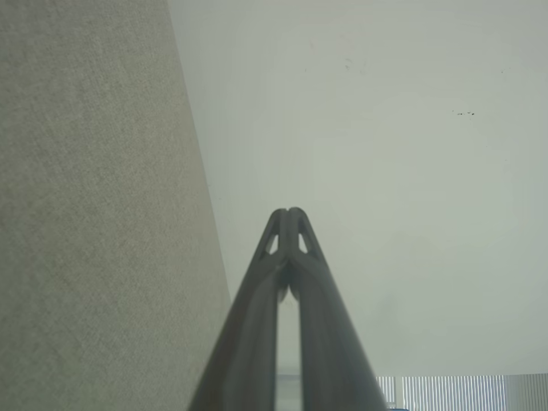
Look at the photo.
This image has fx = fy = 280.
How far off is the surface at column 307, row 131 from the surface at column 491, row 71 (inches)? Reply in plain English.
That's roughly 14.8 inches.
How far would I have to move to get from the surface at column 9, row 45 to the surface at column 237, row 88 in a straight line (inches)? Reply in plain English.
About 17.2 inches apart.
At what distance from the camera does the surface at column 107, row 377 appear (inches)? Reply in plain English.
Depth: 8.4 inches.
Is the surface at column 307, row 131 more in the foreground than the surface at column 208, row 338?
No
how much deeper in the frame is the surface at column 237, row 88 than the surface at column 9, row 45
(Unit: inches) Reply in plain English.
The surface at column 237, row 88 sits 16.0 inches further back.
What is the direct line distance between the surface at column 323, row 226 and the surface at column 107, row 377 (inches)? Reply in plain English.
About 22.8 inches, straight-line.
